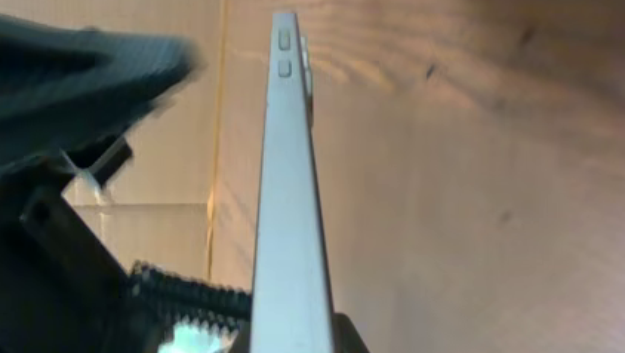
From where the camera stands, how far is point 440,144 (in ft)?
0.798

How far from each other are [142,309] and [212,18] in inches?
24.94

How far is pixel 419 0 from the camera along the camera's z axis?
260 mm

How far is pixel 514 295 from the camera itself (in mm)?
198

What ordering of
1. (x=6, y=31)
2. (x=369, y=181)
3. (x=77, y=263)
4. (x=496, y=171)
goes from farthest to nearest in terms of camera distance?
(x=369, y=181) → (x=496, y=171) → (x=77, y=263) → (x=6, y=31)

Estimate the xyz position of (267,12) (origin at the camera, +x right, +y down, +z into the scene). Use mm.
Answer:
(-50, -177, 520)

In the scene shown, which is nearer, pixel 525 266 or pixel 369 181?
pixel 525 266

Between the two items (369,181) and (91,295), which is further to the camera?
(369,181)

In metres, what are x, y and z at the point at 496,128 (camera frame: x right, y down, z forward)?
(0.077, -0.020, 0.208)

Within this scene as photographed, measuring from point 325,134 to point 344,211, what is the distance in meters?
0.066

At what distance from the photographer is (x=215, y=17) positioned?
720mm

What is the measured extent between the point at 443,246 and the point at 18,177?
186mm

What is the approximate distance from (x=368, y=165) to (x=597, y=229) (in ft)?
0.521

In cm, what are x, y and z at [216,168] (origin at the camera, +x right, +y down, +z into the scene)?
(-15.7, -1.3, 77.7)

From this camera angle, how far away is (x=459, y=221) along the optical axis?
0.230m

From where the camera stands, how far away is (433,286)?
0.812 feet

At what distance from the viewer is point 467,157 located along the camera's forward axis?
0.737ft

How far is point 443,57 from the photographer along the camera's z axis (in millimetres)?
241

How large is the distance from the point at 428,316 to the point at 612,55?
14.8 cm

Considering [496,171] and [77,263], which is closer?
[77,263]

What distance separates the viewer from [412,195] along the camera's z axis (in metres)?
0.266

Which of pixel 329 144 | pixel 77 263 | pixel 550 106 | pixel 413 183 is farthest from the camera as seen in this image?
pixel 329 144

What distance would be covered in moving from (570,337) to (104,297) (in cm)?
16.4
